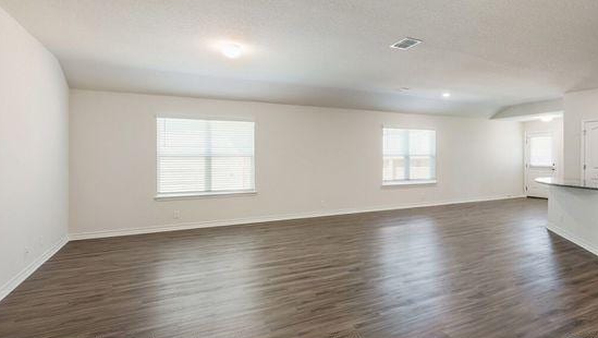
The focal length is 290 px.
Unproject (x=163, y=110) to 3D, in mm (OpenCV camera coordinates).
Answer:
(-2462, -1073, 5258)

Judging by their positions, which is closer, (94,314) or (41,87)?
(94,314)

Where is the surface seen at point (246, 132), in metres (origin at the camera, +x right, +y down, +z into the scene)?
(-1.07, -0.76, 5.91)

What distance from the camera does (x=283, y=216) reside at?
6.23 m

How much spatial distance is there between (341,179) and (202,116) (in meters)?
3.36

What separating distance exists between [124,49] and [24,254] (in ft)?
8.37

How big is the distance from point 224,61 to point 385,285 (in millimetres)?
3491

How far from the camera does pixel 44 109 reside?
360 centimetres

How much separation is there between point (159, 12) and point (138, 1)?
0.69 feet

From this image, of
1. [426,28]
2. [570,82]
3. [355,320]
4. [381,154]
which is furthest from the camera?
[381,154]

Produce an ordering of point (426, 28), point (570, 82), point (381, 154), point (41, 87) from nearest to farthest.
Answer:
point (426, 28) < point (41, 87) < point (570, 82) < point (381, 154)

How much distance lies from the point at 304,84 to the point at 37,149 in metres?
3.89

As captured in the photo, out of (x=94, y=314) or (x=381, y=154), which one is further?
(x=381, y=154)

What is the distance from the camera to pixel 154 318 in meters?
2.39

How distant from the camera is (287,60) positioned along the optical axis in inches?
155

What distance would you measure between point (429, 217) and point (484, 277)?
3.23 m

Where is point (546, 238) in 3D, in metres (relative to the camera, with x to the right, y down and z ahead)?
(4.00, 1.11, 4.59)

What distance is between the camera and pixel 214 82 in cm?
497

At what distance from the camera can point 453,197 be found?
805 cm

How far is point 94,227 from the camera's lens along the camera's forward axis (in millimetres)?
4900

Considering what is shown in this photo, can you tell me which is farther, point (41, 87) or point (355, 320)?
point (41, 87)

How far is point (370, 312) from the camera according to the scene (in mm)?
2446

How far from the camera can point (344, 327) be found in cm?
223
